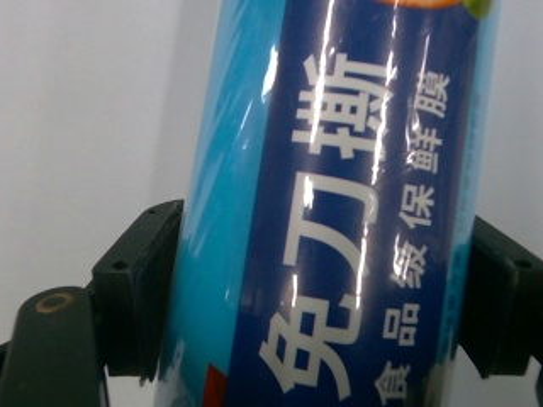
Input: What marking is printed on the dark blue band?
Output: Chinese characters are printed on it in white.
Input: Please estimate how far the glossy blue wrapper @ 330,211 lies from the point at 464,92. (in centimetres)
Output: 3.0
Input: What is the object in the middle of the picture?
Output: It is a package of food-grade cling film.
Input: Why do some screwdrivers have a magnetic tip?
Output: A magnetic tip holds steel screws in place so they don't fall off while being driven.
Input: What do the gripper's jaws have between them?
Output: The jaws are on either side of a shiny blue package with writing on it.
